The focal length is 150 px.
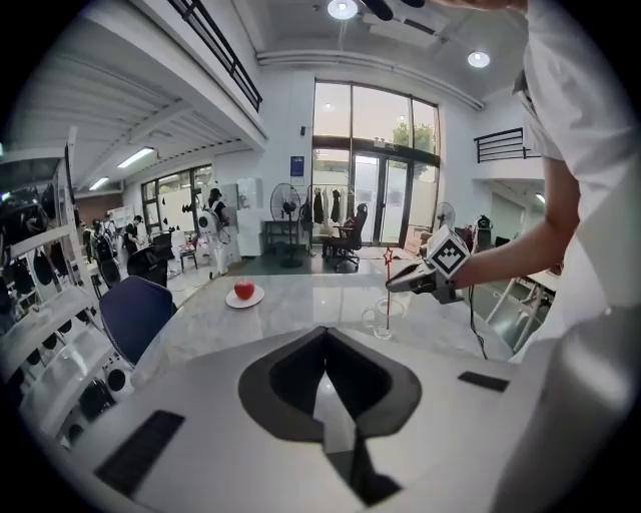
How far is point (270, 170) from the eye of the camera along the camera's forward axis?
3.09 metres

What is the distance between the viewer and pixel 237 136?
6.896 ft

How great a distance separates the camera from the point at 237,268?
2.81 m

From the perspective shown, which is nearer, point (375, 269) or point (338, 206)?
point (375, 269)

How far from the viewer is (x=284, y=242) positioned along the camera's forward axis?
10.573ft

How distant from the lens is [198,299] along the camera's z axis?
1.711 ft

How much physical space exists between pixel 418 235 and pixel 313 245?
2603 mm

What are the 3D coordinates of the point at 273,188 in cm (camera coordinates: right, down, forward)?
(-112.3, -153.5, 321.8)

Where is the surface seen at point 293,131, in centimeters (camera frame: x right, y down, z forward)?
(-65.4, -280.6, 282.8)

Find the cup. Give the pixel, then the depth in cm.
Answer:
(385, 319), 40.5 cm

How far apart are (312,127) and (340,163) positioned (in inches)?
41.88

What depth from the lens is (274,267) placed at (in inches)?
105.76

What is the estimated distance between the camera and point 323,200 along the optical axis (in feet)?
10.57

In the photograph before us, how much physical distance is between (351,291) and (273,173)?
3426mm

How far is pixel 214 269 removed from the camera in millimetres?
2931

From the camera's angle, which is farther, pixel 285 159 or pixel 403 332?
pixel 285 159

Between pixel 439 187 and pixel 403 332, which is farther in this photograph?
pixel 439 187

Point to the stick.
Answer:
(389, 291)

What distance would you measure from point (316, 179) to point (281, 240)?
5.549ft
